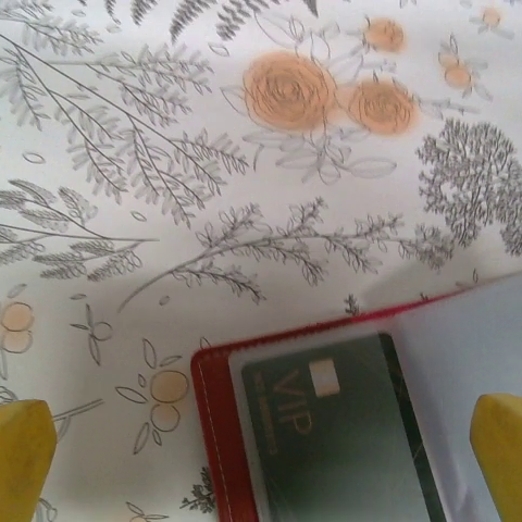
**Question:** The floral table cover at (146, 182) right of the gripper?
**Answer:** No.

**Question:** Before grasping the dark VIP card at (342, 456), does the gripper need to go left?
**Answer:** No.

**Question:** Should the hand be moved left or right to match up with the red card holder at (211, 375)? Tell me briefly.
**Answer:** Relative to my fingers, the red card holder at (211, 375) is on my left.

